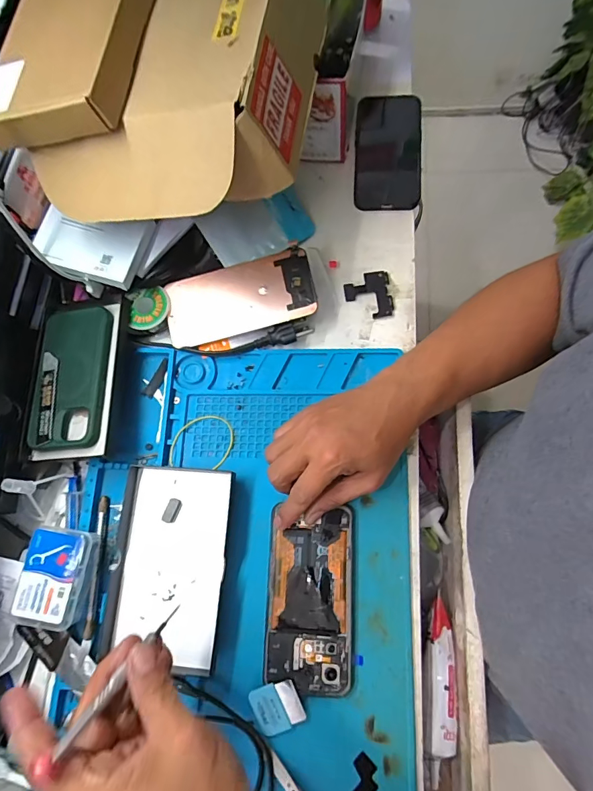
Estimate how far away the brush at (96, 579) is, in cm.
38.8
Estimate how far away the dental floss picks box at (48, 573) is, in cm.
37.4
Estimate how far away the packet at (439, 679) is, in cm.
38.8
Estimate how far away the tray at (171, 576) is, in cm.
37.7
